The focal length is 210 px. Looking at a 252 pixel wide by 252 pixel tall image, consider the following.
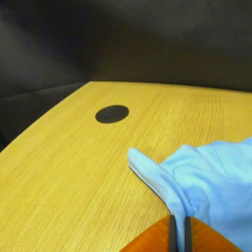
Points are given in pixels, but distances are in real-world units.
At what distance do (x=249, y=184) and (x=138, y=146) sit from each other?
0.454ft

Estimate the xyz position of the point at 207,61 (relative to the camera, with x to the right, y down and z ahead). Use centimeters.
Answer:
(13.6, -13.0, 31.4)

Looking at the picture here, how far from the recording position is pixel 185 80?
0.359 m

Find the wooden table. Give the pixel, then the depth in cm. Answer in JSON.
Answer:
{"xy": [51, 176], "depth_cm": 22.0}

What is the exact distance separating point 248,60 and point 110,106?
0.255m

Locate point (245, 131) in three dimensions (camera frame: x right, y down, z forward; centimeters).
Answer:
(16.2, 0.8, 23.9)

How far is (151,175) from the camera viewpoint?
6.94 inches

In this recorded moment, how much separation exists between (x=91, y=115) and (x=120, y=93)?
0.287ft

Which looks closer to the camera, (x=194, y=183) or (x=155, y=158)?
(x=194, y=183)

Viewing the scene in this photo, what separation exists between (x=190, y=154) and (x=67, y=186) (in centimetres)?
13.9

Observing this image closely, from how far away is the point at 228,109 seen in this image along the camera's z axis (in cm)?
29.3

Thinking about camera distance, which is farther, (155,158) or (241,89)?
(241,89)

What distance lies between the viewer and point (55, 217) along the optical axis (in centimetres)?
16.9

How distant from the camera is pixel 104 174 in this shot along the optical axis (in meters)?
0.212

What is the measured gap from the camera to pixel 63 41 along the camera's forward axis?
0.391m

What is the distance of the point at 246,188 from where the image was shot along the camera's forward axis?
0.155 meters

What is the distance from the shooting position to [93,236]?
0.148 meters

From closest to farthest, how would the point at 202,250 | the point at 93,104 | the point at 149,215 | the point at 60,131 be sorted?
the point at 202,250, the point at 149,215, the point at 60,131, the point at 93,104
